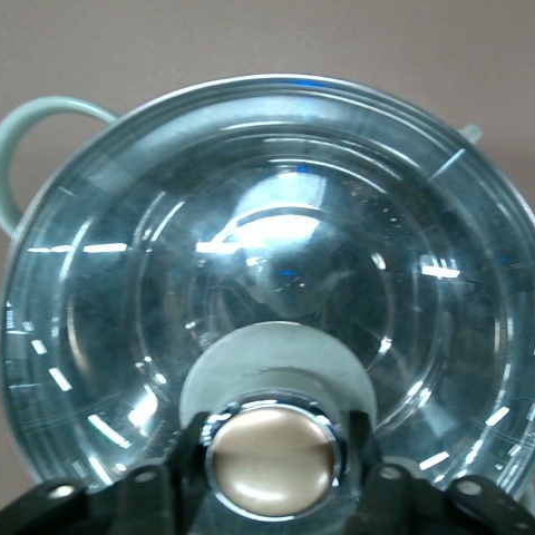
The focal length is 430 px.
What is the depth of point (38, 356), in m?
0.191
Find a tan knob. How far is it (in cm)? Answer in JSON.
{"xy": [274, 459], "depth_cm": 13.0}
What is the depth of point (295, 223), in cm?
20.5
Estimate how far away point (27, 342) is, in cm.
18.7
